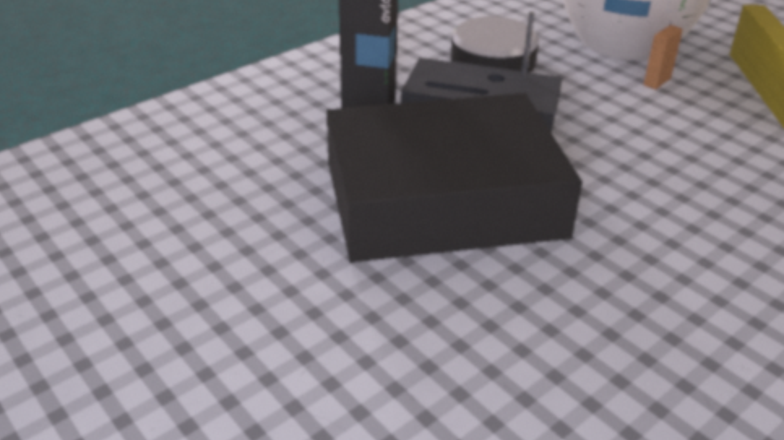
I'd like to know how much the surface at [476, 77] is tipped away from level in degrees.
0
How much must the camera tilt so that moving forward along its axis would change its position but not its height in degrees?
38
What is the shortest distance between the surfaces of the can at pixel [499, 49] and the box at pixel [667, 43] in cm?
10.3
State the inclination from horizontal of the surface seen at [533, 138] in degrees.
0
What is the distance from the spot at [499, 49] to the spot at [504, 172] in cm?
22.9
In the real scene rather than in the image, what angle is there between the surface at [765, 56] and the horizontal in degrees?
90
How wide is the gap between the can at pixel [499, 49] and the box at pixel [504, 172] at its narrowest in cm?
10.6
